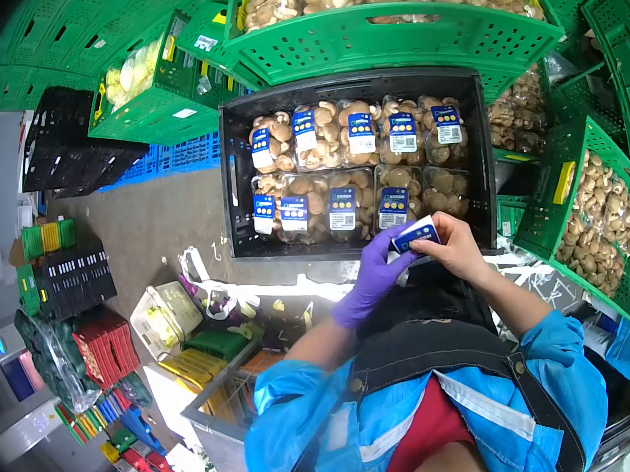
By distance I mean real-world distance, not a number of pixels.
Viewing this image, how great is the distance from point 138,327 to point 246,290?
3.637ft

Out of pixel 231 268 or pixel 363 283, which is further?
pixel 231 268

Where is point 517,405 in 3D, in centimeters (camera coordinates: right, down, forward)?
(18.7, 15.9, 14.9)

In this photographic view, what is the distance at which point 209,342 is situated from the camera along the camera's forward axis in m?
1.39

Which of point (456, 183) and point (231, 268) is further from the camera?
point (231, 268)

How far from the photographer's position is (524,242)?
0.51 metres

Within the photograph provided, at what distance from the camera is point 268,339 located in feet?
4.69

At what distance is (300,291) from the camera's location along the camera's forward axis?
1335mm

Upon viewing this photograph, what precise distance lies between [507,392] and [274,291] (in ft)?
4.30

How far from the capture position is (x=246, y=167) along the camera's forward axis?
2.101 feet

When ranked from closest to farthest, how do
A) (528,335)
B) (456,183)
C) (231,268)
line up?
1. (528,335)
2. (456,183)
3. (231,268)

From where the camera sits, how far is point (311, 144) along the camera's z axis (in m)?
0.56

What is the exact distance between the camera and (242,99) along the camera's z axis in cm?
51.0

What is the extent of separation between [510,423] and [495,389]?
0.249ft

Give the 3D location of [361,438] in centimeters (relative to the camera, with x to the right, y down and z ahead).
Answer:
(3.3, 15.8, 15.5)

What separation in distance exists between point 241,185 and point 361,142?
30.6 cm

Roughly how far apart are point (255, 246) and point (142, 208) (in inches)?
62.19

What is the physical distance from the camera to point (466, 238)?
303 mm

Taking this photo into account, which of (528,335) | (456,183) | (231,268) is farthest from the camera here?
(231,268)

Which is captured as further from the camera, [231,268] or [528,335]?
[231,268]

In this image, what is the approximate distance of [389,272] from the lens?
0.35 m

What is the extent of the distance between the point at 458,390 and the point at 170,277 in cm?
189.1

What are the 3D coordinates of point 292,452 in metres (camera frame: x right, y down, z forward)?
(-0.025, 0.194, 0.174)
